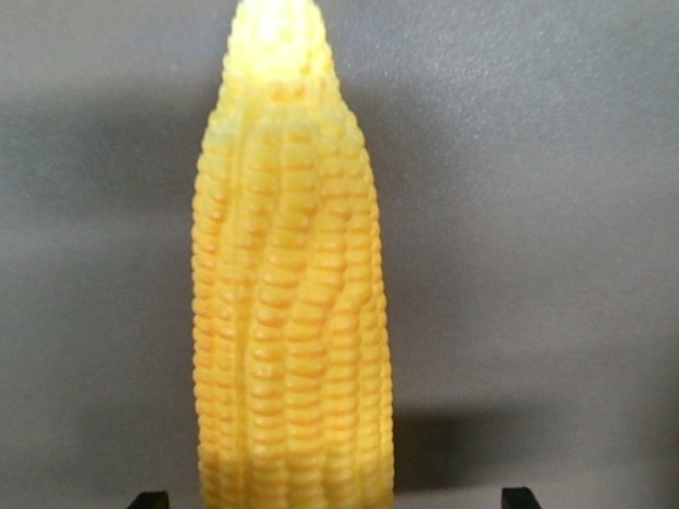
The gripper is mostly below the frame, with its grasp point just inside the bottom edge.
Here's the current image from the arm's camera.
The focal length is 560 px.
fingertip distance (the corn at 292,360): 6.3 centimetres
